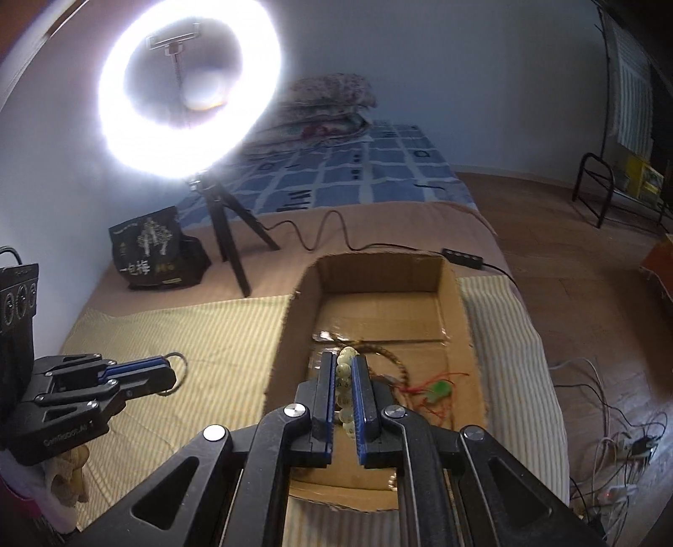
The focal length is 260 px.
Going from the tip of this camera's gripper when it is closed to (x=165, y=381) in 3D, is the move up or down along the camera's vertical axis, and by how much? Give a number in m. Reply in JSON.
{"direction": "down", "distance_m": 0.026}

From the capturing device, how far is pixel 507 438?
0.622ft

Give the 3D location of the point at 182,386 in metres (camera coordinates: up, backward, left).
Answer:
(-0.125, -0.283, 0.207)

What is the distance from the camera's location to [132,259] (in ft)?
1.32

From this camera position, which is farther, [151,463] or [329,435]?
[151,463]

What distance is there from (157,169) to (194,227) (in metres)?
0.38

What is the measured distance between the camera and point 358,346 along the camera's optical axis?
11.21 inches

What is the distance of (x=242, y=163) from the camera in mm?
1001

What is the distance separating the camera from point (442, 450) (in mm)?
64

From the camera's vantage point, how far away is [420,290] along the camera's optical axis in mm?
327

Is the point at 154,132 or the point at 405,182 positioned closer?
the point at 154,132

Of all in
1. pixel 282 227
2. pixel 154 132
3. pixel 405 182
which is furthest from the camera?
pixel 405 182

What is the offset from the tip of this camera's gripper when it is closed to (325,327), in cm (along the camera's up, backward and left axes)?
(-0.6, -18.3, 1.7)

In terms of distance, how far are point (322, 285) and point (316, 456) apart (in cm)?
28.2

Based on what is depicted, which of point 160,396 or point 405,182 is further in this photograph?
point 405,182

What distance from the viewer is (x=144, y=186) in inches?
26.34

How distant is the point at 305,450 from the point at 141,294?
0.56 m

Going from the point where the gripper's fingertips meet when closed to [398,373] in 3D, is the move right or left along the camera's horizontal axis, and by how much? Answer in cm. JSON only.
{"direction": "right", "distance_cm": 6.2}

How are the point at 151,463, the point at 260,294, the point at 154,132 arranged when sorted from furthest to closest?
the point at 260,294, the point at 154,132, the point at 151,463

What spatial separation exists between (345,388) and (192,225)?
71.7cm

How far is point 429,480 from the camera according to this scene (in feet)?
0.16

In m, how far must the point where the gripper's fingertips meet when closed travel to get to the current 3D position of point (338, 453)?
0.14

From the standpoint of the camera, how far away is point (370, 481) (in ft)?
0.61

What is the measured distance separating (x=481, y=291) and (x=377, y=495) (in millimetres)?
283

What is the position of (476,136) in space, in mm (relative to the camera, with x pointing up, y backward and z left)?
(945, -1206, -841)

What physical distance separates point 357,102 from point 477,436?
3.501ft

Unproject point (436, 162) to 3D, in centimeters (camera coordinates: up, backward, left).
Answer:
(42.9, -73.6, -32.6)
